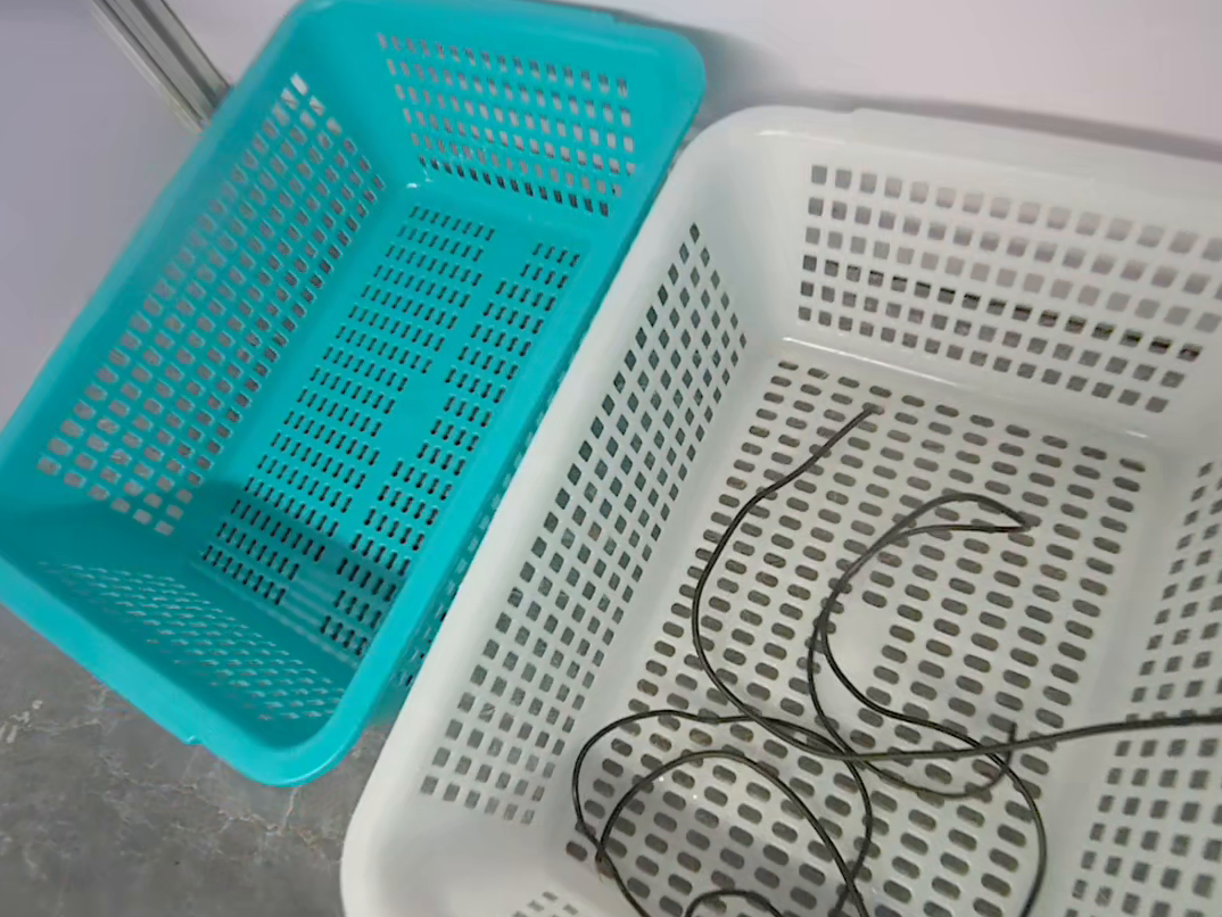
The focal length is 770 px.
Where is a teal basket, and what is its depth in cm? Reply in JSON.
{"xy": [242, 474], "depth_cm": 46.9}
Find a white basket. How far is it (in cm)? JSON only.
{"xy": [1138, 343], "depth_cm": 31.0}
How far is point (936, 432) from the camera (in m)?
0.360
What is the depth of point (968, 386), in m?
0.360
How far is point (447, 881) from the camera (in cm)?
28.6
